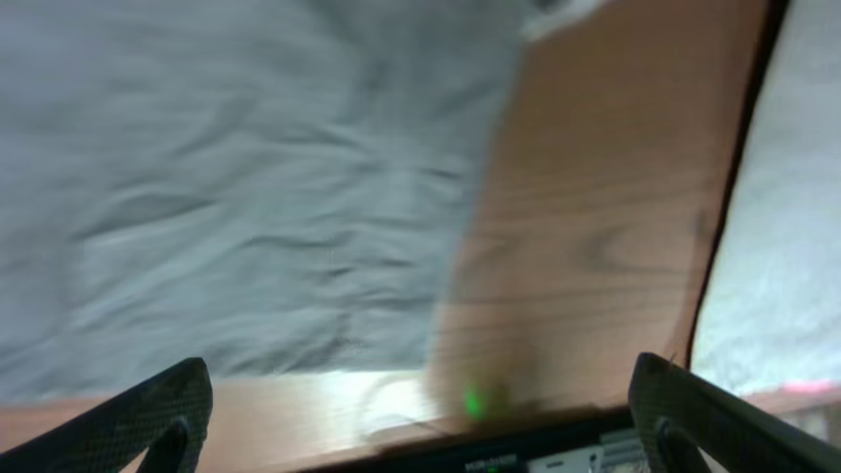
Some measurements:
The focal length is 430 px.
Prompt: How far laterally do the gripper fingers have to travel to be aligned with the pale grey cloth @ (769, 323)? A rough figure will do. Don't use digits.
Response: Right: twenty-nine centimetres.

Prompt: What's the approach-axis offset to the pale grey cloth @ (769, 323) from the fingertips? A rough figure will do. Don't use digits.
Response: Twenty-one centimetres.

